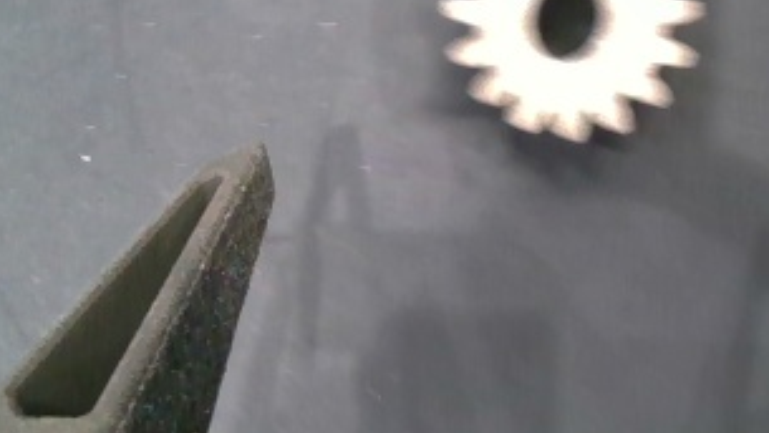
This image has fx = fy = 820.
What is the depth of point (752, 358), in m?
0.182
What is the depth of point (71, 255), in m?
0.189
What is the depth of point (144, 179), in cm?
18.4
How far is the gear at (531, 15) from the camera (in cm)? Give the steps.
Physical size ≈ 4.2 cm
Edges: (442, 10), (673, 25)
Size in the image = sqrt((673 - 442)^2 + (25 - 10)^2) = 231 px
Depth = focal length * physical size / size in the image = 820 * 4.2 / 231 = 14.9 cm
